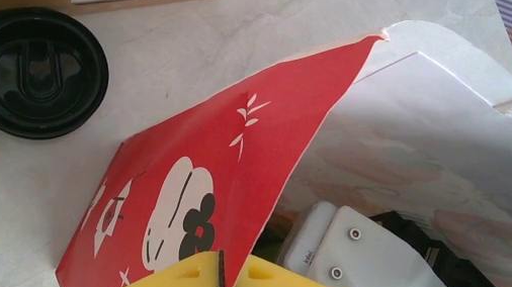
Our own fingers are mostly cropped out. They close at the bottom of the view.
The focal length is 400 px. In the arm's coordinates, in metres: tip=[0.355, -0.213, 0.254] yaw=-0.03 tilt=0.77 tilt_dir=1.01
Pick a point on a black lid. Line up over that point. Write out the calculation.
Black lid: at (33, 63)
Going straight down, the gripper lands at: (176, 258)
Offset right in the image ≈ -0.045 m
Offset up in the image ≈ 0.116 m
Image right, in the arm's axes = (cos(yaw), sin(yaw)) = (cos(-0.03), sin(-0.03)) = (1.000, -0.030)
Image up, in the arm's axes = (-sin(yaw), cos(yaw)) = (0.030, 1.000)
Move = offset right · image right + offset up · image up = -0.045 · (1.000, -0.030) + 0.116 · (0.030, 1.000) = (-0.042, 0.117) m
Goal = tip + move = (0.355, -0.213) + (-0.042, 0.117) = (0.313, -0.096) m
Distance to move = √((-0.042)² + 0.117²) = 0.124 m
Already lined up (within 0.02 m)? 0.124 ≥ 0.02, so no
